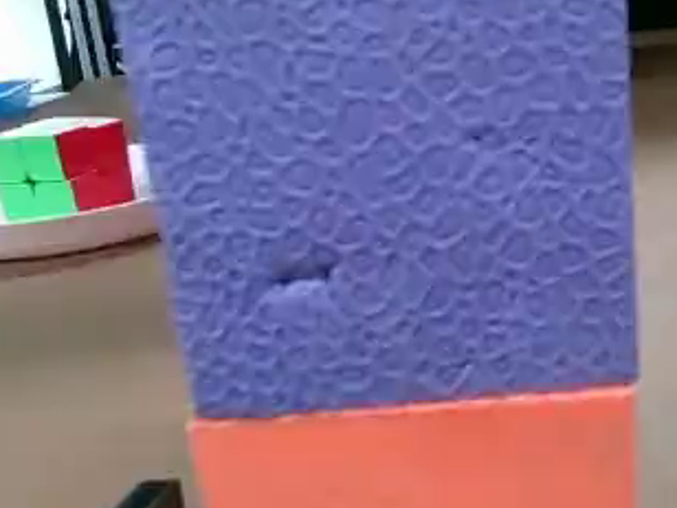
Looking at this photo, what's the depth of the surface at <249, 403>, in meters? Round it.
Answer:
0.11 m.
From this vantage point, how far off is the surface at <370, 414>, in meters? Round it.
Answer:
0.11 m.
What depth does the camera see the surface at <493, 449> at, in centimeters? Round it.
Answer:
11 cm.
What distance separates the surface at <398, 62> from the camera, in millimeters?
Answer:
99 mm.
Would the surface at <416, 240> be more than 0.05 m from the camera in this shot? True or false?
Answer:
True.
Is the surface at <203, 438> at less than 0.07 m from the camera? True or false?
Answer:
False.
